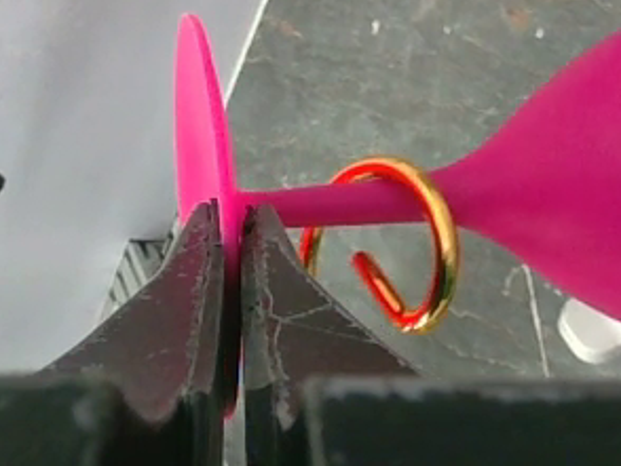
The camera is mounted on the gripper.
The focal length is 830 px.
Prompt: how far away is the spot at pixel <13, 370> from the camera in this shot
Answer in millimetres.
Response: 949

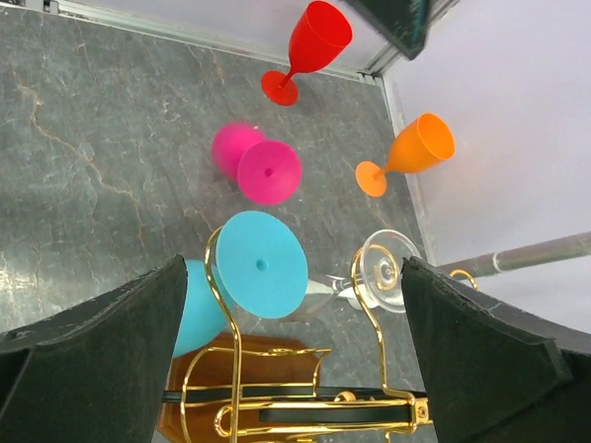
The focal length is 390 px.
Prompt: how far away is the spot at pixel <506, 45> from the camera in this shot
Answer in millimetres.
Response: 639

